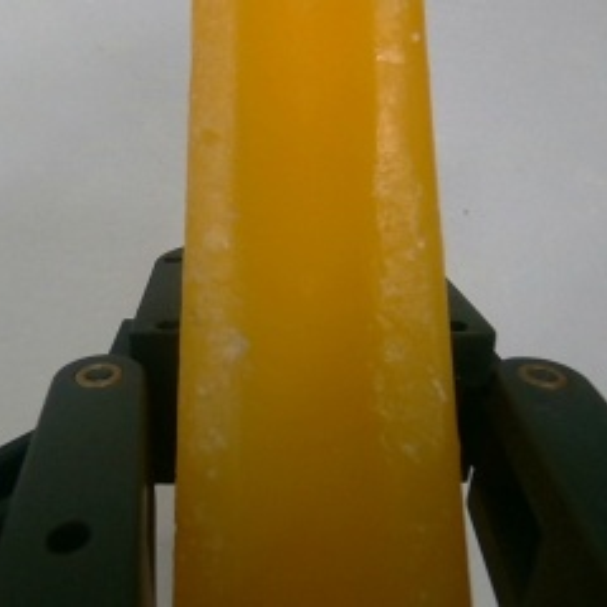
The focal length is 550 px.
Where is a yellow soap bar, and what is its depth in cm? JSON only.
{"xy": [317, 514], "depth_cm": 6.7}
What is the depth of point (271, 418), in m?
0.07
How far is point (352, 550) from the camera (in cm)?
6.6
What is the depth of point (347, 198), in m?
0.08
